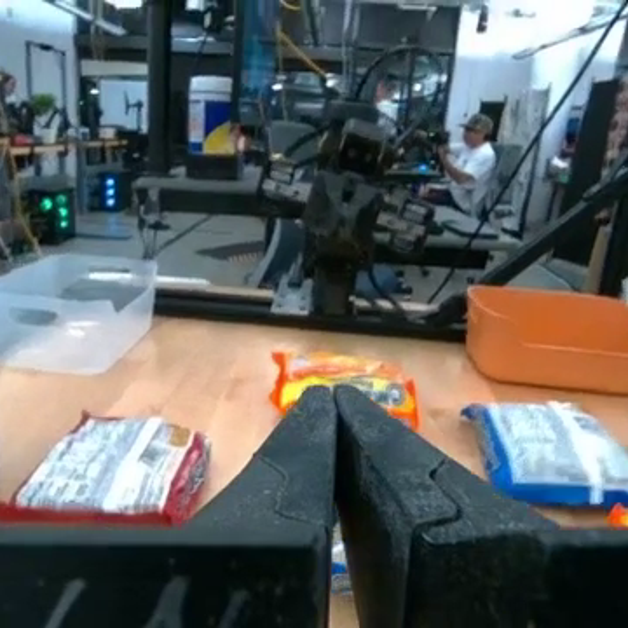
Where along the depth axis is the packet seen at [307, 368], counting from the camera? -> Approx. 53.7 cm
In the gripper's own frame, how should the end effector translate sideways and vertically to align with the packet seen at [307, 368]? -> 1.5 cm to the right, 17.2 cm down
